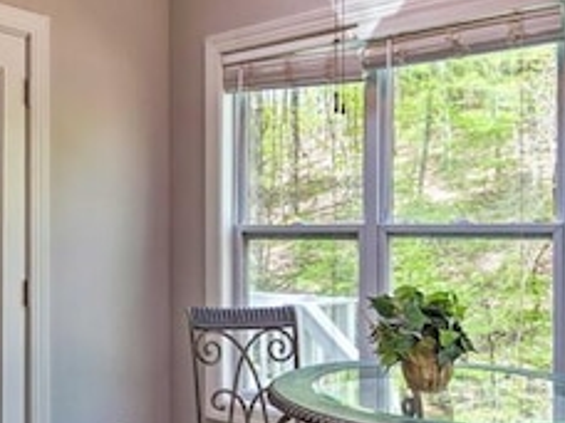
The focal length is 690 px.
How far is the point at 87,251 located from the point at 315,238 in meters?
0.99

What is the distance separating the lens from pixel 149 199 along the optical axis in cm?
321

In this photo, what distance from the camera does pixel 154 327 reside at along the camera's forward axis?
3216 mm

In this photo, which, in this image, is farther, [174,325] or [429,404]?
[174,325]

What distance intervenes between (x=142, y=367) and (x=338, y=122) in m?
1.43

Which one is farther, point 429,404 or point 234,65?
point 234,65

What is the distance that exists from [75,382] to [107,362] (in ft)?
0.62

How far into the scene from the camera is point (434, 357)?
1815 mm

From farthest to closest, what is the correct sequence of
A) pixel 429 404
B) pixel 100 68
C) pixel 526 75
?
pixel 100 68 > pixel 526 75 > pixel 429 404

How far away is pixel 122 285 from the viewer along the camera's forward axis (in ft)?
10.0

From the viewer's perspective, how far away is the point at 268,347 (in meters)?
2.72

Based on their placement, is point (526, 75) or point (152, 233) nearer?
point (526, 75)

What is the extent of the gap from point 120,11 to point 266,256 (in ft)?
4.26

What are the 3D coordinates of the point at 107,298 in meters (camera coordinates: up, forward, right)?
(-0.39, 2.99, -0.80)

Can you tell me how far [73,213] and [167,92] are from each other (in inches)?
32.4

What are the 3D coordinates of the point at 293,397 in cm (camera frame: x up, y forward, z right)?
(-49, 181, 2)

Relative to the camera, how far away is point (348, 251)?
289 cm

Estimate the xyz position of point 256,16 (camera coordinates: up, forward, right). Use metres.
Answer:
(0.85, 3.05, -0.14)

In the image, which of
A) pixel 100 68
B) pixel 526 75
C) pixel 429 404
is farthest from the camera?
pixel 100 68

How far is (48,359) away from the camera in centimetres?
269

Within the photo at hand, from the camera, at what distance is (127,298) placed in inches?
121

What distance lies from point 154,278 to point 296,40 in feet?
4.13

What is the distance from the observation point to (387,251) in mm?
2782
